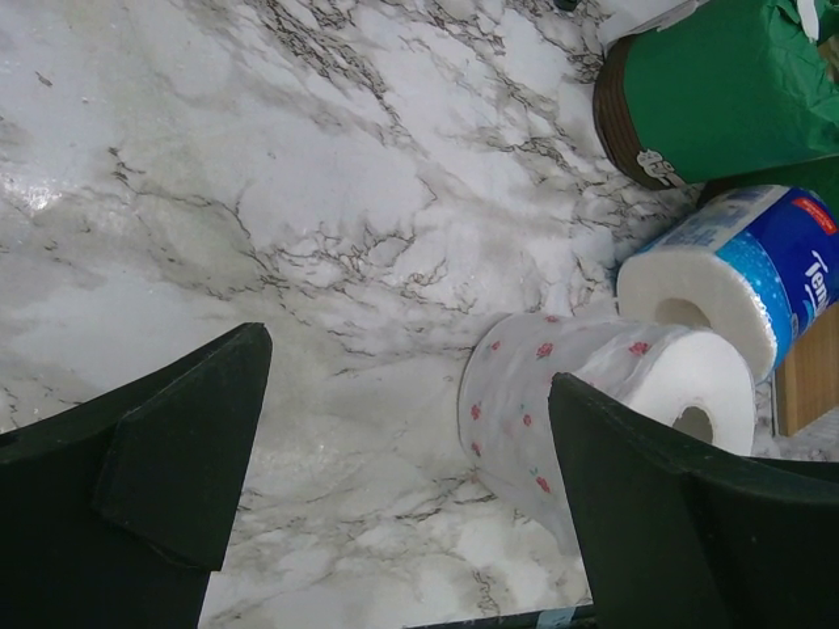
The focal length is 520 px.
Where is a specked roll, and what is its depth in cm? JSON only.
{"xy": [747, 271], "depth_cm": 29.2}
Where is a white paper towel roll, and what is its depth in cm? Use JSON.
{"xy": [683, 376], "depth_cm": 23.0}
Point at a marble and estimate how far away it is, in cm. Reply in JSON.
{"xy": [369, 177], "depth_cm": 27.2}
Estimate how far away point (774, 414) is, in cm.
50.2
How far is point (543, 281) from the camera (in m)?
0.339
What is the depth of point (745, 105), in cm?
28.0
